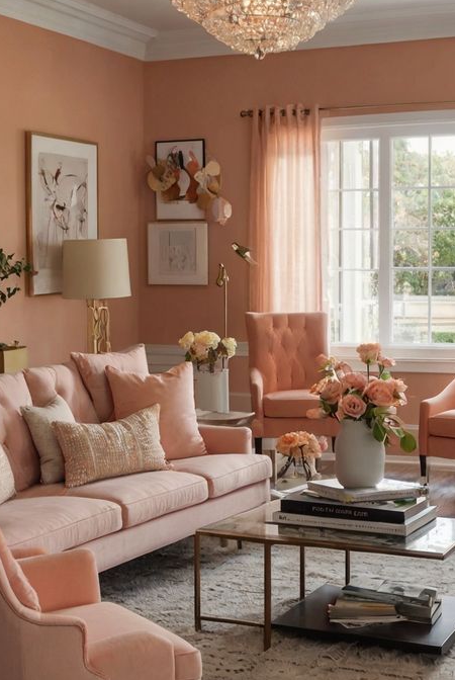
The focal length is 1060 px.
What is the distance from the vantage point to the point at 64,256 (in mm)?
6681

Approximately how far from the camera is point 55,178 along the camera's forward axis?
22.5 feet

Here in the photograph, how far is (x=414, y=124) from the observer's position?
724 centimetres

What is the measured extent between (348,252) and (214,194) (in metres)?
1.06

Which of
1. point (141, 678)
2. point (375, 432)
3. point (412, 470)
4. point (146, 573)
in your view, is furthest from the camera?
point (412, 470)

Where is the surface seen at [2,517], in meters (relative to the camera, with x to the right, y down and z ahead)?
(-0.83, 0.65, 3.86)

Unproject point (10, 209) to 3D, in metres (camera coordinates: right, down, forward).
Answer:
(-1.33, -0.80, 6.45)

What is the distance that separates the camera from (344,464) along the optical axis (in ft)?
13.0

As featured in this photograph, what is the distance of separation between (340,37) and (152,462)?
3.84 metres

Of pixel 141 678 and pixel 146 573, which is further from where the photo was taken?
pixel 146 573

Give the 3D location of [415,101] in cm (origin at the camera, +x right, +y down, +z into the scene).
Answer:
(127, -161, 719)

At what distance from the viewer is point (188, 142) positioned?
777cm

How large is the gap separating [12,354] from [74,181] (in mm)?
1690

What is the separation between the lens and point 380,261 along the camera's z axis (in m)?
7.44

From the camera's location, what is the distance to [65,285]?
261 inches

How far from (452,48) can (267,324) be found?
2215 mm

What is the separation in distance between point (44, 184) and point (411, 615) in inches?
156

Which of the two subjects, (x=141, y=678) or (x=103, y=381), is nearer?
(x=141, y=678)

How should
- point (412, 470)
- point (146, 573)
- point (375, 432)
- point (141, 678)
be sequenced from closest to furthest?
point (141, 678) < point (375, 432) < point (146, 573) < point (412, 470)

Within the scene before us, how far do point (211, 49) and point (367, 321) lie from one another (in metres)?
2.26

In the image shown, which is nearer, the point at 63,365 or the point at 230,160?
the point at 63,365

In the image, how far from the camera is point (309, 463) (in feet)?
16.1

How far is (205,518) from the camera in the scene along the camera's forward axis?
4758mm
